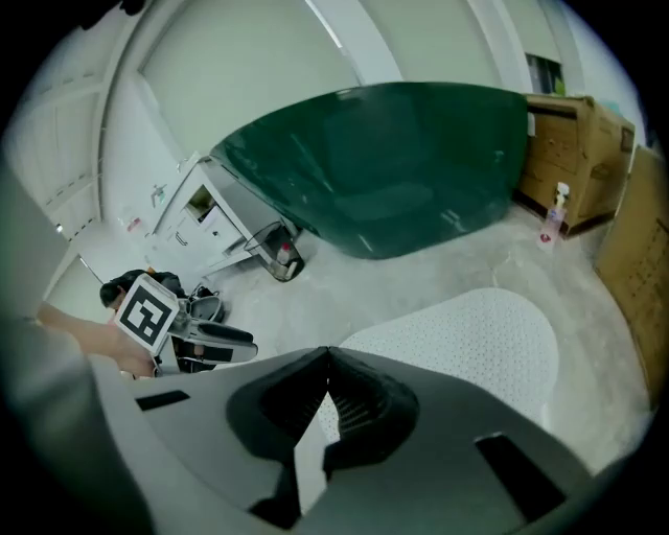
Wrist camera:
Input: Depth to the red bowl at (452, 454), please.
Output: No red bowl visible.
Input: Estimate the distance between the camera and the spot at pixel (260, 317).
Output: 688 mm.
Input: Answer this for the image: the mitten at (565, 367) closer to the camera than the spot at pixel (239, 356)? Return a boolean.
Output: Not in frame.
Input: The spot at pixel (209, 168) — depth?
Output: 562 mm.
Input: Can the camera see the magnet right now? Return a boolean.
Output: False
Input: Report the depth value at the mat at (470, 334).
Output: 304 mm.
